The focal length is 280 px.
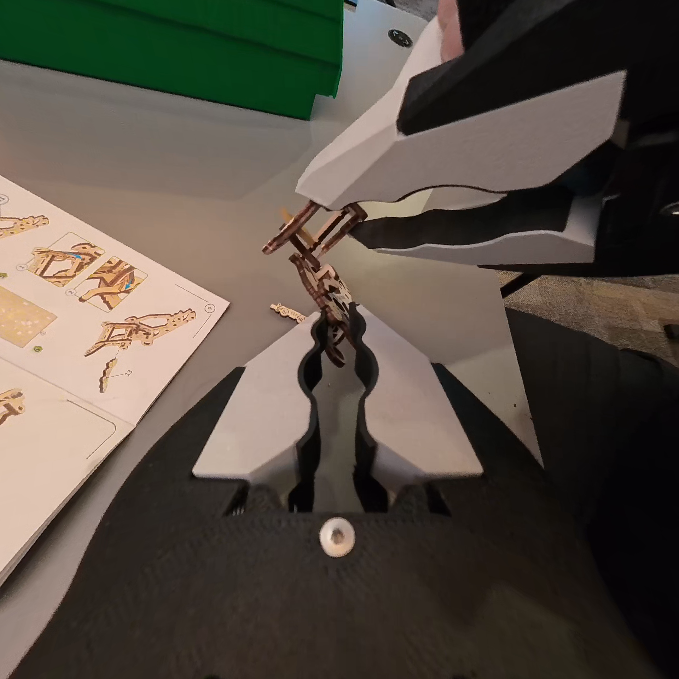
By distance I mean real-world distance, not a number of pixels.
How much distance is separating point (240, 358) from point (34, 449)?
0.327 ft

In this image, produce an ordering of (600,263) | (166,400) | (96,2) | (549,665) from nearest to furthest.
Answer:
1. (549,665)
2. (600,263)
3. (166,400)
4. (96,2)

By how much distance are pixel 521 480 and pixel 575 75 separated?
0.076 meters

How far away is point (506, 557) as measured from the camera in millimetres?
47

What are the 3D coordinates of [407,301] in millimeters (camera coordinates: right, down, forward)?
(55, -31, 230)

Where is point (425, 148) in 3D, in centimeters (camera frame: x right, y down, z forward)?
(2.1, -4.7, 7.0)

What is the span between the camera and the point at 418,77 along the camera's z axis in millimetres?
67

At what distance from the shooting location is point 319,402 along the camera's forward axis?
0.184 metres

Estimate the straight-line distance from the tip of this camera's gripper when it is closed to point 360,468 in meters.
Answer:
0.098

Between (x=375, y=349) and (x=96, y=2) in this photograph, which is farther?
(x=96, y=2)

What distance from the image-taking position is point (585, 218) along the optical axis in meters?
0.087

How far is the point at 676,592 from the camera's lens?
6.37 inches

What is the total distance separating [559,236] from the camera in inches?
3.45

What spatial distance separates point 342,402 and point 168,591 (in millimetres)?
147

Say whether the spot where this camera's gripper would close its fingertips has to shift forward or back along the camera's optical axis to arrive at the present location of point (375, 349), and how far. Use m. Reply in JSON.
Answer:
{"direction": "back", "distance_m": 0.050}

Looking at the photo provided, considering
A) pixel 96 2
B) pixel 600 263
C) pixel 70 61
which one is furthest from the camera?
pixel 70 61

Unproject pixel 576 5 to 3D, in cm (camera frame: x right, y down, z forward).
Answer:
(3.3, -4.7, 4.0)

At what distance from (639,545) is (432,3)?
10.577ft

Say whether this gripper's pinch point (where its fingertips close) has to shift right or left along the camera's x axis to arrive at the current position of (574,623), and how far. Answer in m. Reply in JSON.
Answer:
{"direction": "right", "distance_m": 0.033}

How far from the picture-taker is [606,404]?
0.256m

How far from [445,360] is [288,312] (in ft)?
0.409

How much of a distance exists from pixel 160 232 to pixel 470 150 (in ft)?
0.663

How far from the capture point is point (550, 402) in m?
0.245

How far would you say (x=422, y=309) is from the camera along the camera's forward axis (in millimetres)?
231

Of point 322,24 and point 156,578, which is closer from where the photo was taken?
point 156,578

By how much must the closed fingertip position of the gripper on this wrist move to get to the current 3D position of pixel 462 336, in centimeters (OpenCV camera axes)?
(10.0, 1.3, 8.1)

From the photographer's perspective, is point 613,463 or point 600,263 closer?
point 600,263
